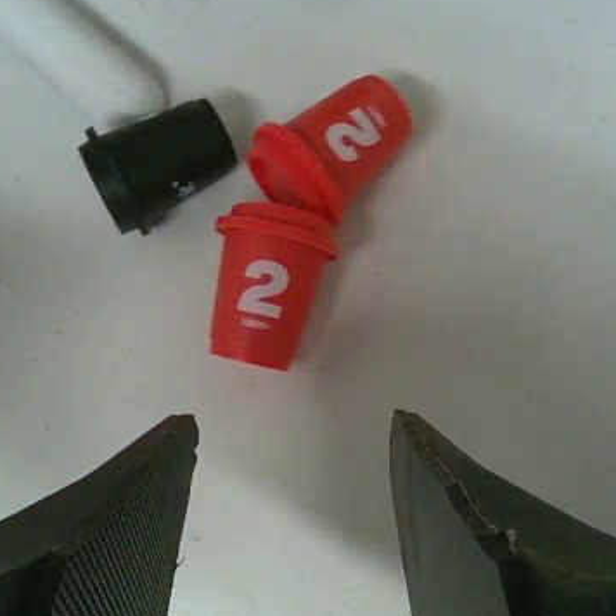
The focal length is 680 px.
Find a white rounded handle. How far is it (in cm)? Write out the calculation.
Position in the image: (97, 75)
Edge pixels: (35, 65), (82, 17)
Size in the image = sqrt((82 - 35)**2 + (65 - 17)**2) = 67 px
Physical size ~ 2.4 cm
Distance = focal length * physical size / size in the image = 680 * 2.4 / 67 = 24.4 cm
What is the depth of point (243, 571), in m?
0.195
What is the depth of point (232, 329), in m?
0.187
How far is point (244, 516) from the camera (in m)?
0.199
